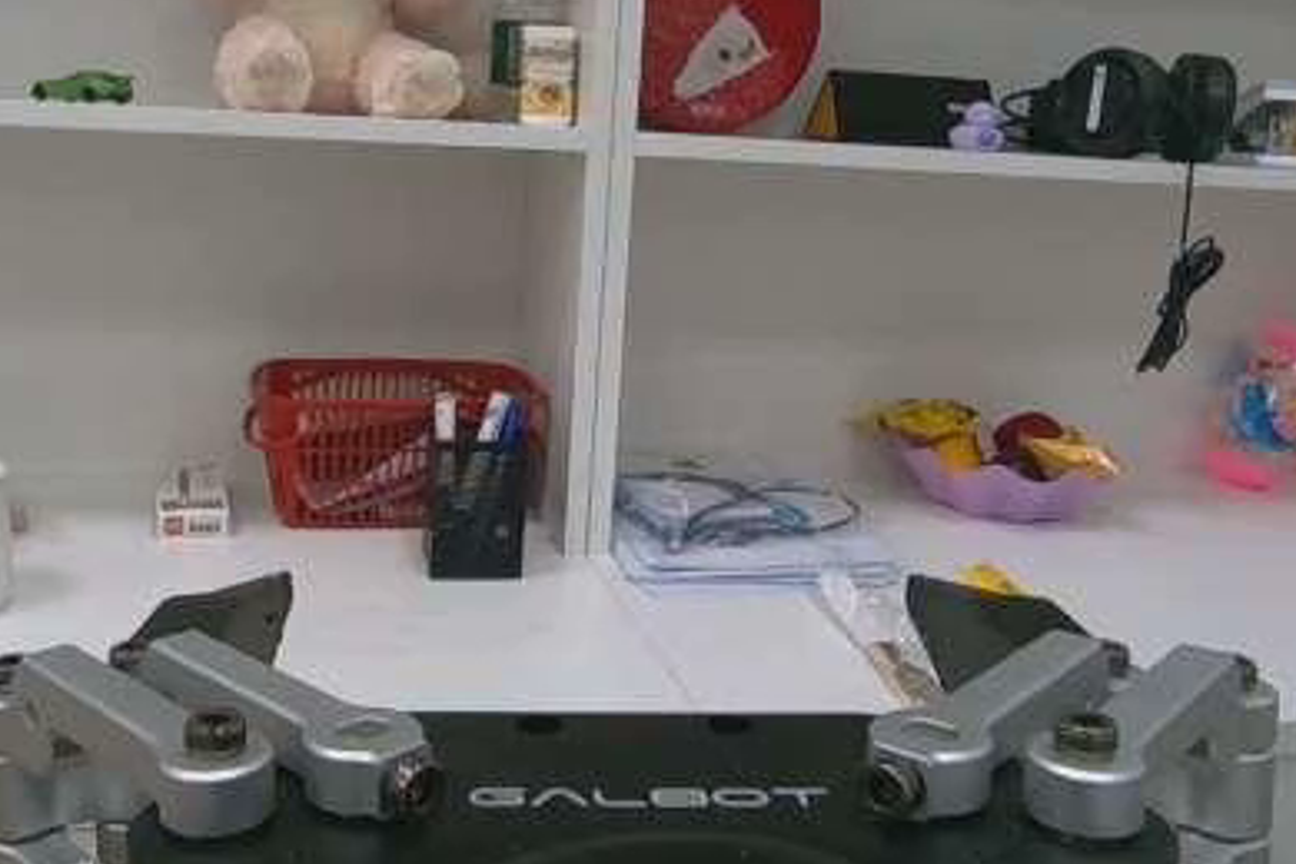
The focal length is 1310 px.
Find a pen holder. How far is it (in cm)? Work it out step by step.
Pixel: (476, 523)
Edge pixels: (431, 510), (524, 516)
Apparent span = √((524 - 431)² + (516 - 510)²) = 93 px
True span ≈ 7.0 cm
Depth = focal length · true span / apparent span = 1310 · 7.0 / 93 = 98.6 cm
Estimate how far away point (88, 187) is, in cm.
116.7
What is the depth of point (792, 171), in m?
1.300
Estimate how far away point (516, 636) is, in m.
0.889
